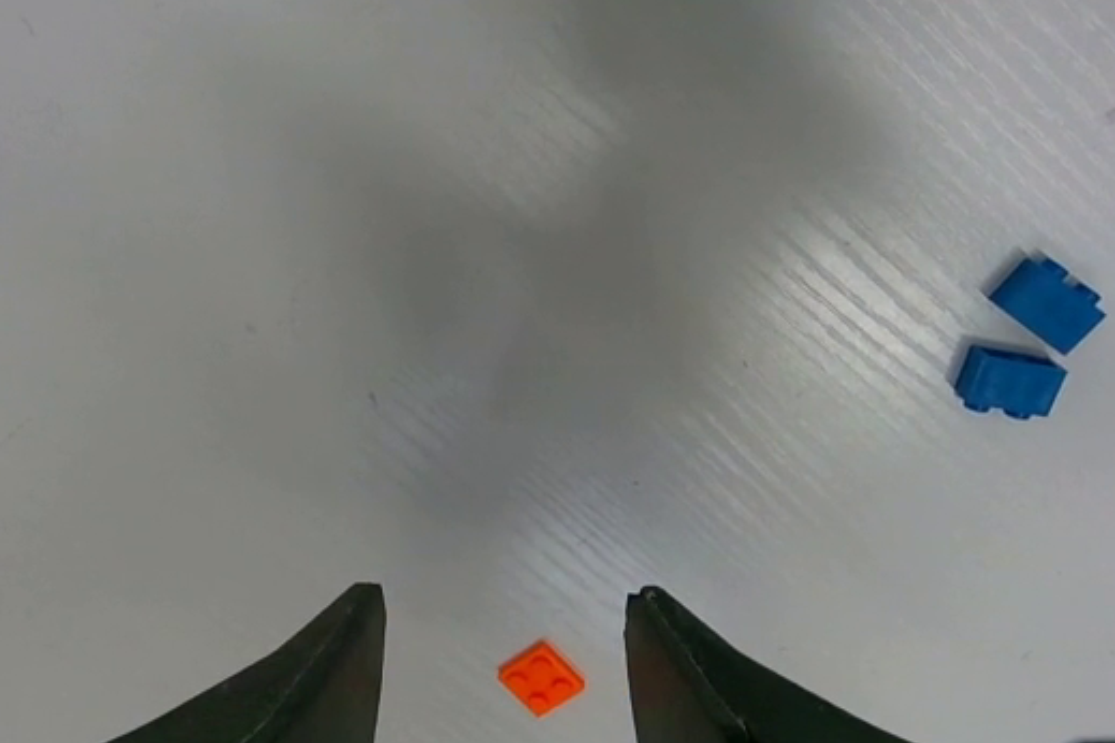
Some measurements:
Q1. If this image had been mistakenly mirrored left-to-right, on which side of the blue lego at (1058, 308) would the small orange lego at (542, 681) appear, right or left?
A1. Right.

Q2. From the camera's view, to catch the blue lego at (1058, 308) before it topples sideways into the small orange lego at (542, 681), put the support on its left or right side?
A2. Left.

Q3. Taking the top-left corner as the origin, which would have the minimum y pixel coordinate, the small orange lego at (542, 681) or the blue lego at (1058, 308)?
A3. The blue lego.

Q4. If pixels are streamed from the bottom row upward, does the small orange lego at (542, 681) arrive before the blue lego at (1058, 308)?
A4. Yes.

